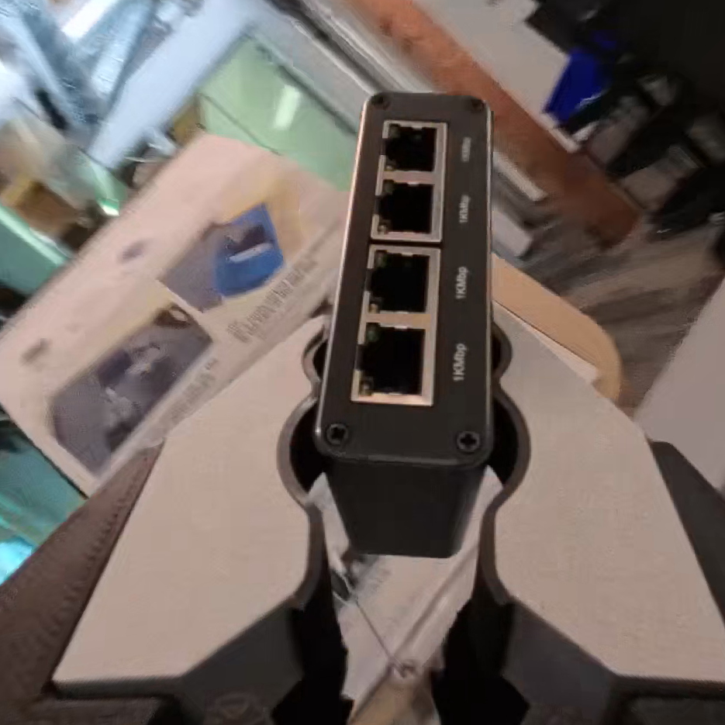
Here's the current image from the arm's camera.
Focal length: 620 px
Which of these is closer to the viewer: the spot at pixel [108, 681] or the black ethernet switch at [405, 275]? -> spot at pixel [108, 681]
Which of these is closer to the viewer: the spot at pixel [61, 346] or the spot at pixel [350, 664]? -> spot at pixel [350, 664]
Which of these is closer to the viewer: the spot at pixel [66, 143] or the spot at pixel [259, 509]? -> spot at pixel [259, 509]
